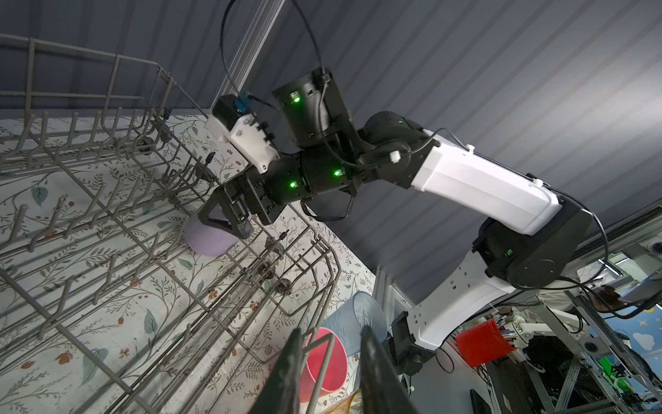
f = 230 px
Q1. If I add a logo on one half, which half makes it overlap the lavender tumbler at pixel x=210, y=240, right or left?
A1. left

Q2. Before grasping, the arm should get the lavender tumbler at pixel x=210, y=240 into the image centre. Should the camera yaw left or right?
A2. left

